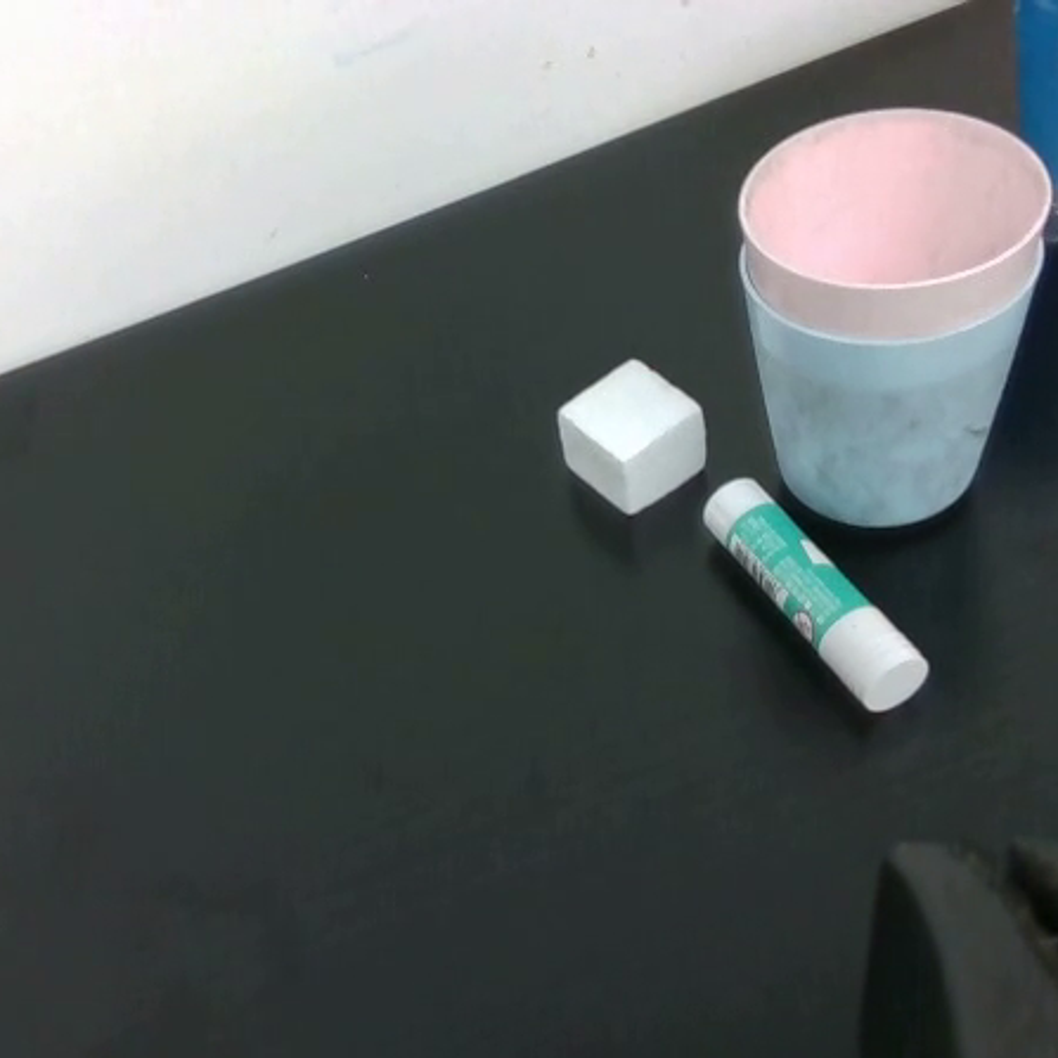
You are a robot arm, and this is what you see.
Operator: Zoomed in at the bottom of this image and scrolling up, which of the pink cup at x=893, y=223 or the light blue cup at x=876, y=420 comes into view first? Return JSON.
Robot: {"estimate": "the light blue cup"}
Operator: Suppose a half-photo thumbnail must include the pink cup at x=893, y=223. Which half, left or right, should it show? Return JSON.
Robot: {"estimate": "right"}
